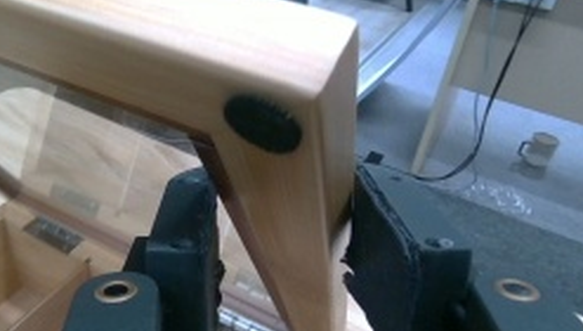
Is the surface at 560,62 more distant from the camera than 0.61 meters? Yes
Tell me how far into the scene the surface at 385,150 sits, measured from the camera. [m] 1.83
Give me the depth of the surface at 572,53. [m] 1.36
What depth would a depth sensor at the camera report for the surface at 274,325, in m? 0.27
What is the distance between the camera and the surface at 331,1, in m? 3.04
